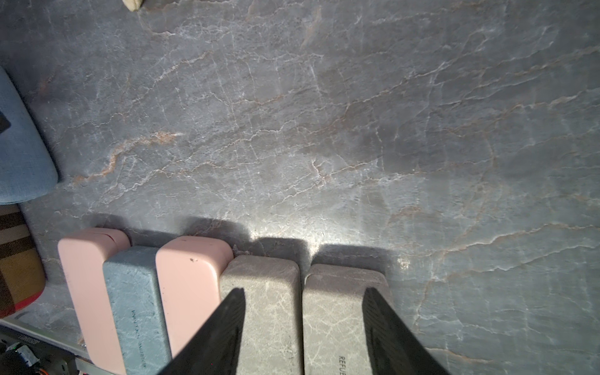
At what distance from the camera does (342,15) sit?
146 mm

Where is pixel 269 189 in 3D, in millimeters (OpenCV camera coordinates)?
(-28, 6, 185)

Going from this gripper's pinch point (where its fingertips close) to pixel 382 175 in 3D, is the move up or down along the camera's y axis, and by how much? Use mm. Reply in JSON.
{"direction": "up", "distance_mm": 55}

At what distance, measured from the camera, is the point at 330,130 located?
0.16 metres

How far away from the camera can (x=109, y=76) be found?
0.669ft

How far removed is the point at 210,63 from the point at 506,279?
0.28m

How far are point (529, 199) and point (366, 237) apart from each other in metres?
0.11

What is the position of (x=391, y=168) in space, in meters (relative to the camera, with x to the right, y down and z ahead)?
(0.068, -0.009, 0.156)

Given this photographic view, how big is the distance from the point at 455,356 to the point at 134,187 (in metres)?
0.33

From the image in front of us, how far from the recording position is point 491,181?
14.3 centimetres

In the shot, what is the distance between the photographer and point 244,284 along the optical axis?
0.558ft

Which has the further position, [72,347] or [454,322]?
[72,347]

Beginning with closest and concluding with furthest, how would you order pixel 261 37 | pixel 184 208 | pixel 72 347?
1. pixel 261 37
2. pixel 184 208
3. pixel 72 347

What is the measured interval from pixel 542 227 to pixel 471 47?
0.12 meters

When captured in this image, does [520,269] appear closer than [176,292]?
Yes

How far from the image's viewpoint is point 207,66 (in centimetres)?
17.7

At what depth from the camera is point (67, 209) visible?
25.8 centimetres

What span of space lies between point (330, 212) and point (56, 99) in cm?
31.2

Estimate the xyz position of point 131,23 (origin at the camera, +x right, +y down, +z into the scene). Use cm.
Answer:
(-15.2, -13.2, 18.7)

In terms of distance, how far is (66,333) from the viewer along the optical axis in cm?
31.2

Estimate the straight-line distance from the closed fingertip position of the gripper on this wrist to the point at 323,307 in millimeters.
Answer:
71

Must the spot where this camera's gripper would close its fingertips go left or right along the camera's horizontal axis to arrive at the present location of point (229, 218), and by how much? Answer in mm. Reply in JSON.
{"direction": "left", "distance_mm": 69}

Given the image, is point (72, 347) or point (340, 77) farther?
point (72, 347)

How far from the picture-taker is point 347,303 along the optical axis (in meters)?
0.15

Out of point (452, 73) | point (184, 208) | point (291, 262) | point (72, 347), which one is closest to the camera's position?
point (452, 73)

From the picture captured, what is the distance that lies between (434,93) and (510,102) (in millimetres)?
44

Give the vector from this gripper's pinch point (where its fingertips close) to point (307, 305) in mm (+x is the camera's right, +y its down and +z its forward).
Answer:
(5, 35, 63)
